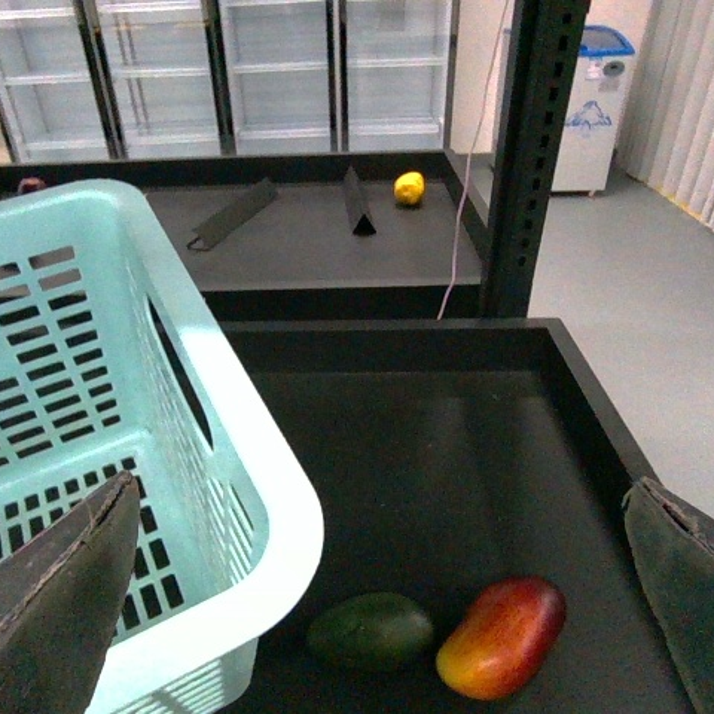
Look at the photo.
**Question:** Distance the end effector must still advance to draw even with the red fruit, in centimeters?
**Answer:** Close to 20 cm.

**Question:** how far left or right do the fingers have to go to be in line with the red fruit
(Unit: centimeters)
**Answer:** Around 11 cm right.

